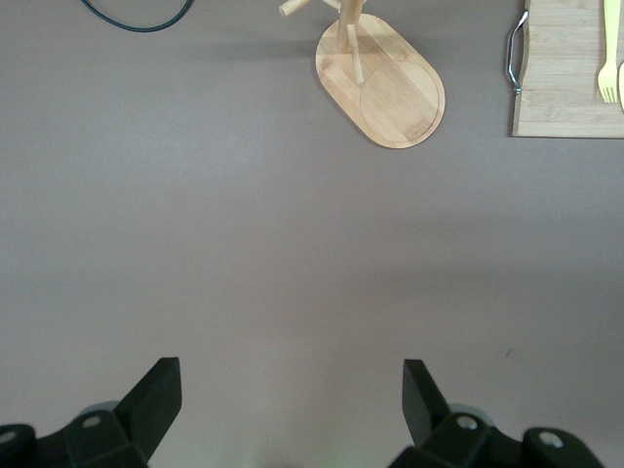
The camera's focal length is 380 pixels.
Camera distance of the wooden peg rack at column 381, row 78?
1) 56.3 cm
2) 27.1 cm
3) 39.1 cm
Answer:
1)
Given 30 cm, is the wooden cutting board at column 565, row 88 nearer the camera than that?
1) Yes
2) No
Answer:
2)
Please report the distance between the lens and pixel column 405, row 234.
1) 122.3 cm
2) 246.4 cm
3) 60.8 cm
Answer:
3)
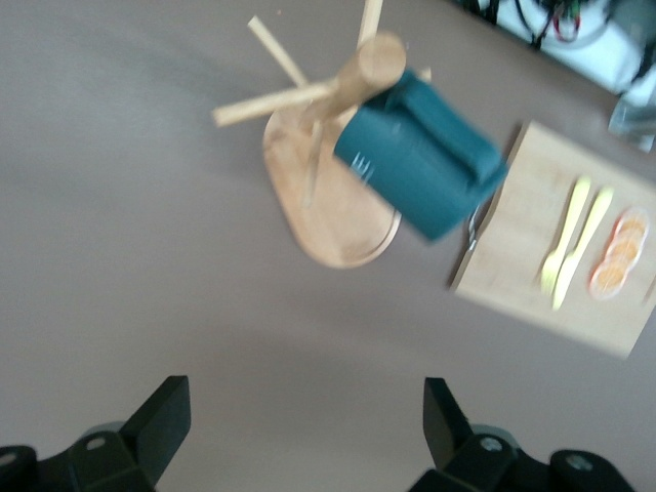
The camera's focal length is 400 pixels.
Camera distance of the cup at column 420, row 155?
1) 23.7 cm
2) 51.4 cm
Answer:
1)
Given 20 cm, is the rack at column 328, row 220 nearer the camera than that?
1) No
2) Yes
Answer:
1)
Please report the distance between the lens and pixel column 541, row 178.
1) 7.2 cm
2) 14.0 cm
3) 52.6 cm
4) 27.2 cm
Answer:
3)
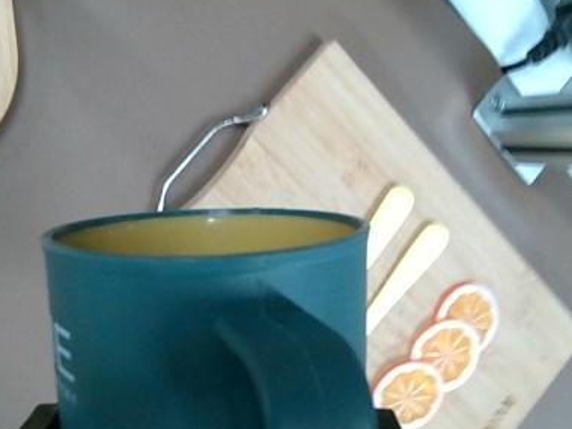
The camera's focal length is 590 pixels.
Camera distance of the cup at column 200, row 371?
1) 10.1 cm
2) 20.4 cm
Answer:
1)
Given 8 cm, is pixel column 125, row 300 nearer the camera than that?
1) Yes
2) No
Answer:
2)
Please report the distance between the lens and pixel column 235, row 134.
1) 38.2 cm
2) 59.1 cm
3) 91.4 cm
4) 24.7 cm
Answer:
1)
